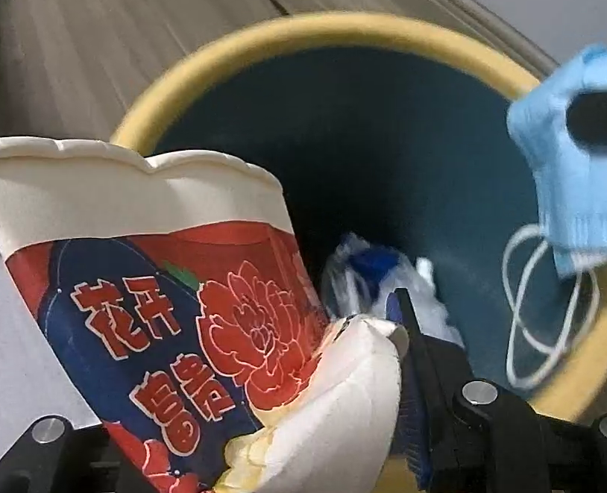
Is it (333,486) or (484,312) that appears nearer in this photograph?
(333,486)

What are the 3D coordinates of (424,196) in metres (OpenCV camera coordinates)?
(0.097, -0.039, 0.359)

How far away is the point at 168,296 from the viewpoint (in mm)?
72

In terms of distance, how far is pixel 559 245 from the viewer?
152 mm

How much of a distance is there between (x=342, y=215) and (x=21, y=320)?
0.271 metres

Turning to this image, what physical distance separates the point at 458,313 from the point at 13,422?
35.0 centimetres

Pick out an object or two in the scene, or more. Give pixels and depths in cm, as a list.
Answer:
- crushed white paper cup (188, 322): 7.3 cm
- bin (307, 35): 25.1 cm
- mask (579, 165): 13.7 cm

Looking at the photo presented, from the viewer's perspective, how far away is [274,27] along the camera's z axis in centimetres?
24.7

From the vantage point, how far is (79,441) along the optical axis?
0.237ft

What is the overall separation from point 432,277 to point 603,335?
0.773 feet

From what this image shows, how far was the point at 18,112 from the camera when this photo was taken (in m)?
0.573

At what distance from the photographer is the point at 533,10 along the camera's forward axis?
19.69 inches

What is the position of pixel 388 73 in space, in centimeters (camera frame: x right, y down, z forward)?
(5.4, -10.9, 27.3)

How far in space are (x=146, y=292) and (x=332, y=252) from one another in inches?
12.42

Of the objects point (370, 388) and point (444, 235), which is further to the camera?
point (444, 235)

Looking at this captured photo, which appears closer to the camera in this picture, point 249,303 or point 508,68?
point 249,303

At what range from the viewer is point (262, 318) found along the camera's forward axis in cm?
8.8

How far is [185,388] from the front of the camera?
66 millimetres
